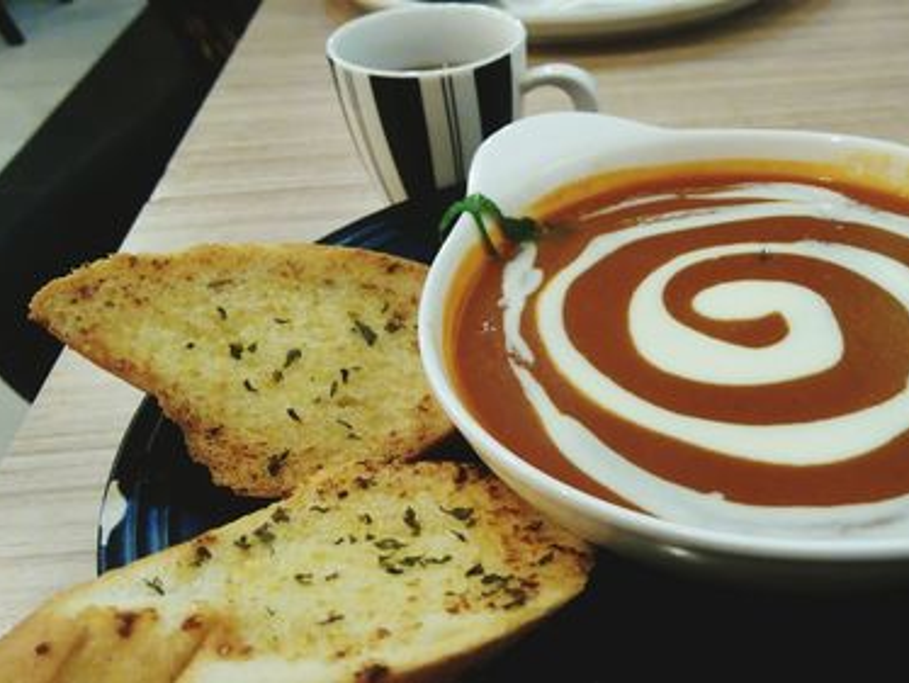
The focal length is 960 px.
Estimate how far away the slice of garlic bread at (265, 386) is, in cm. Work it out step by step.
Edges: (28, 312), (427, 272)
Real size ≈ 10.3 cm
Apparent size = sqrt((427 - 28)^2 + (312 - 272)^2) = 401 px
Distance = focal length * real size / apparent size = 960 * 10.3 / 401 = 24.7 cm
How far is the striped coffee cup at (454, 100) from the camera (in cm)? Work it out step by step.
Edges: (362, 163), (593, 78)
Real size ≈ 8.4 cm
Apparent size = sqrt((593 - 362)^2 + (163 - 78)^2) = 246 px
Distance = focal length * real size / apparent size = 960 * 8.4 / 246 = 32.8 cm
